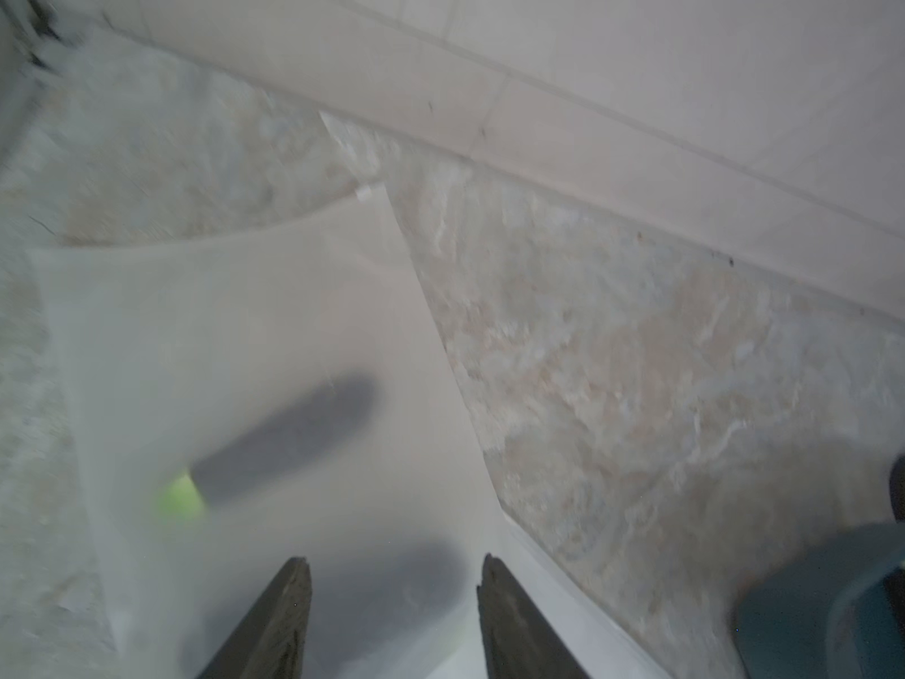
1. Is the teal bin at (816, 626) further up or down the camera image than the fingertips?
Down.
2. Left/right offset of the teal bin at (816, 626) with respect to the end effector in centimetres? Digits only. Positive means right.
+29.5
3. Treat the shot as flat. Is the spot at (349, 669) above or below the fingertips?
Below.
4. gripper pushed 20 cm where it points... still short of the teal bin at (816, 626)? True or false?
False.
